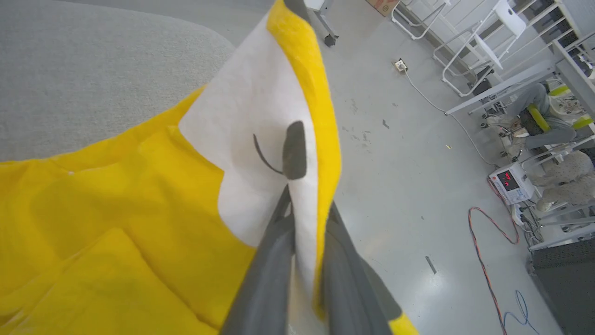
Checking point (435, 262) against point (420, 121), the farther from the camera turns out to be point (420, 121).
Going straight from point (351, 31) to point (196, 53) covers 149.9 centimeters.
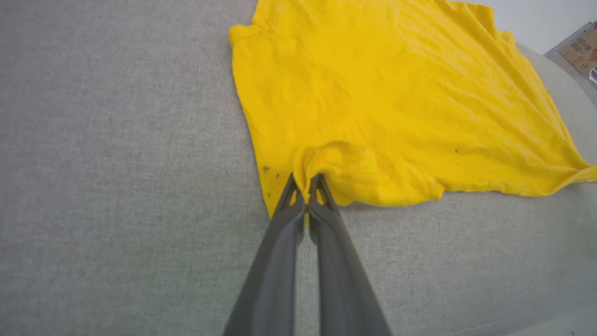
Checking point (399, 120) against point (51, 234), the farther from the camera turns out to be point (399, 120).
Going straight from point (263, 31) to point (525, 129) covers 32.8 centimeters.
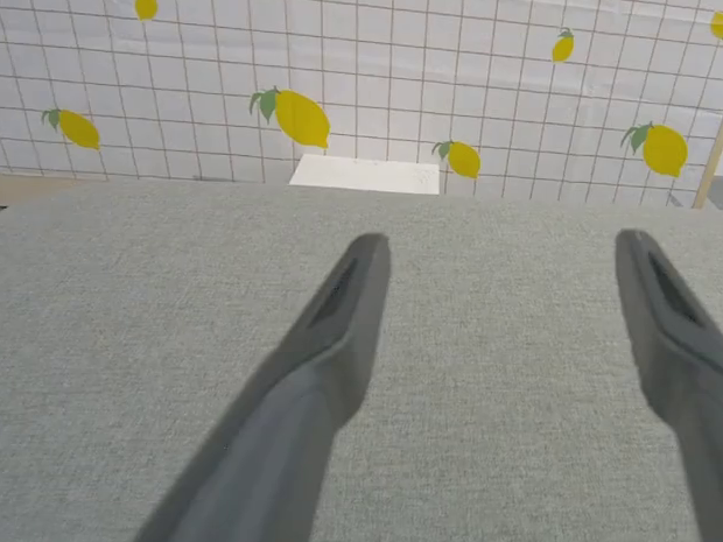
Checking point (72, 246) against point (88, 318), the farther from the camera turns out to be point (72, 246).
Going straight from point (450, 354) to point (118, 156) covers 86.3 centimeters.
